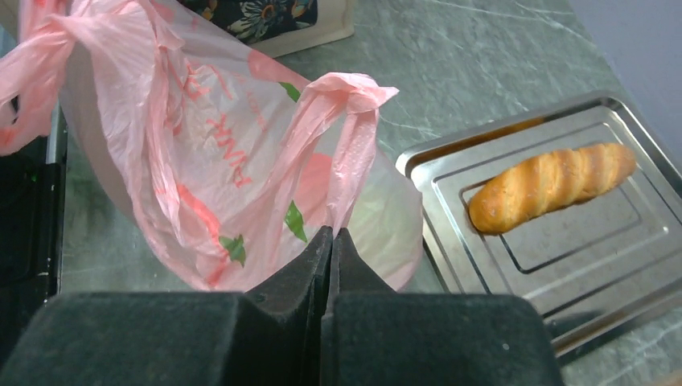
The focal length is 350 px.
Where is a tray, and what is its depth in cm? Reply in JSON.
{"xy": [588, 260], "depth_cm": 37.8}
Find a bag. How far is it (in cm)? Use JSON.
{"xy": [226, 164], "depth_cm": 23.0}
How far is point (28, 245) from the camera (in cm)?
31.9
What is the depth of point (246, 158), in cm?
24.1
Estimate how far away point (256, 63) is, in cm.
30.0
